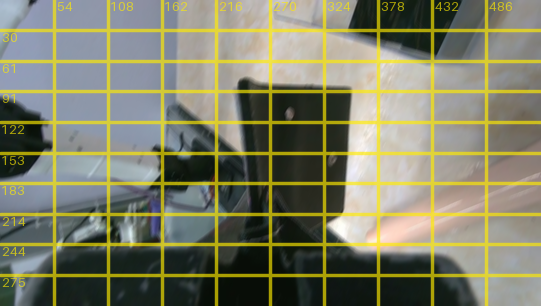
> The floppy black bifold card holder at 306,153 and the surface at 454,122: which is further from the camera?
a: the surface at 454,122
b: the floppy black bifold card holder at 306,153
a
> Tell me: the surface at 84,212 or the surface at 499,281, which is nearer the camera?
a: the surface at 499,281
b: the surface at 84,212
a
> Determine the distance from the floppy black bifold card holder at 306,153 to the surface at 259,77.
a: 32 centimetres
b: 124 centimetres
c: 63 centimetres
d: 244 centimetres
a
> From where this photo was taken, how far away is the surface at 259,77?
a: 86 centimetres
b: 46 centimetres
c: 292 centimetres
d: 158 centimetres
b
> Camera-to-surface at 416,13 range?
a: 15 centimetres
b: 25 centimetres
b
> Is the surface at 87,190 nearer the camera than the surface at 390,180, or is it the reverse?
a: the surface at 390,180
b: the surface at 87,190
a
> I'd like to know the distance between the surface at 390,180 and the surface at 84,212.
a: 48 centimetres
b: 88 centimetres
b
